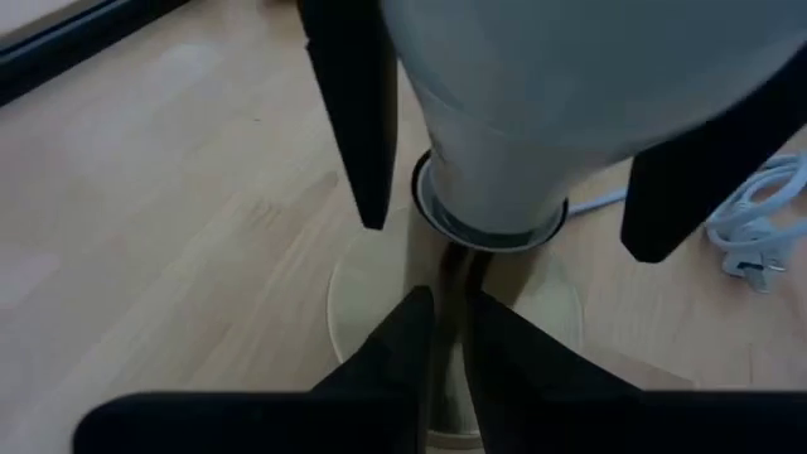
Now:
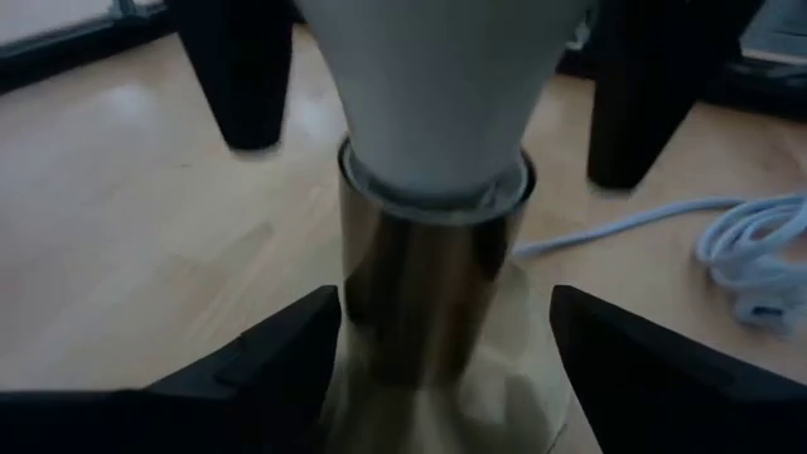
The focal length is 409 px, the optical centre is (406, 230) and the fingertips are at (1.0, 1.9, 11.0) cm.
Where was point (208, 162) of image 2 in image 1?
[274, 118]
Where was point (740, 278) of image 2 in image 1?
[731, 238]
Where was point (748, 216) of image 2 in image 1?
[758, 174]
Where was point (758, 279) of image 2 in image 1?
[746, 240]
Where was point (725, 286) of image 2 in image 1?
[717, 245]
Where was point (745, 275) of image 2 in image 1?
[735, 236]
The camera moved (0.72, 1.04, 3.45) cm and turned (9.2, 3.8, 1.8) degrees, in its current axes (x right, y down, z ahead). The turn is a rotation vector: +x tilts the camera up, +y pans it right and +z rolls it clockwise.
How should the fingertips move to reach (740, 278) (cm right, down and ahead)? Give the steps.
Match in image 1: (731, 238)
Lens distortion: small
Without the rotation = (731, 238) rotated by (-9.2, -3.8, -1.8) degrees = (694, 293)
Parallax in x = 694 - 740 = -46 px
Pixels from centre = 694 - 406 = 288 px
Depth = (focal length * move right - pixels from centre * move ahead) / parallax = (409 * 0.72 - 288 * 3.45) / (-46) = (294.48 - 993.6) / (-46) = -699.12 / (-46) = 15.2 cm
Right of the camera: about 12.6 cm
Down from the camera: about 1.8 cm
Offset = (right, down, depth) - fingertips = (12.6, 1.8, 15.2) - (1.0, 1.9, 11.0) = (11.6, -0.1, 4.2) cm
Between the fingers? no
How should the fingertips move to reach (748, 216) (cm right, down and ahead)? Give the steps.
Match in image 1: (758, 174)
Lens distortion: small
Without the rotation = (758, 174) rotated by (-9.2, -3.8, -1.8) degrees = (709, 231)
Parallax in x = 709 - 748 = -39 px
Pixels from centre = 709 - 406 = 303 px
Depth = (focal length * move right - pixels from centre * move ahead) / parallax = (409 * 0.72 - 303 * 3.45) / (-39) = (294.48 - 1045.35) / (-39) = -750.87 / (-39) = 19.3 cm
Right of the camera: about 16.4 cm
Down from the camera: about -0.7 cm
Offset = (right, down, depth) - fingertips = (16.4, -0.7, 19.3) - (1.0, 1.9, 11.0) = (15.4, -2.6, 8.3) cm
Between the fingers? no
